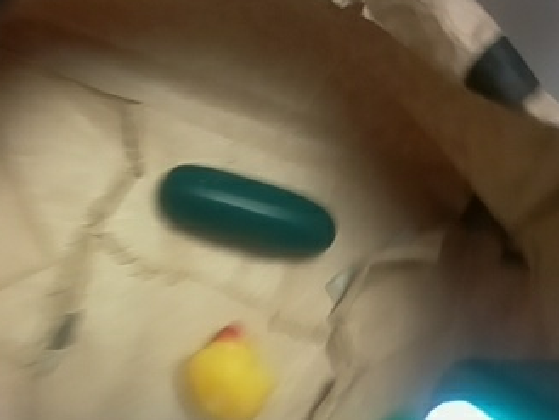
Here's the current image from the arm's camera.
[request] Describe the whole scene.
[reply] A smooth, dark green, rounded object and a small yellow toy that looks like a duck lie on creased brown paper, which rises up around them like the inside of a bag. A bright light shines in the lower right corner, and the picture is a little blurry.
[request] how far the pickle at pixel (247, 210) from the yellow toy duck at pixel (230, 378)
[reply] about 6.5 cm
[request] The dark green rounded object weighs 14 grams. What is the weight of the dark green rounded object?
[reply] 14 grams
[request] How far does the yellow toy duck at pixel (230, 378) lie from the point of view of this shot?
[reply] about 20.8 cm
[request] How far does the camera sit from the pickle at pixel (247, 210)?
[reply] about 22.5 cm
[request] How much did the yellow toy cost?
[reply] I can't tell what it cost from the photo.
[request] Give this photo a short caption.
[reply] Two small objects on crumpled brown paper
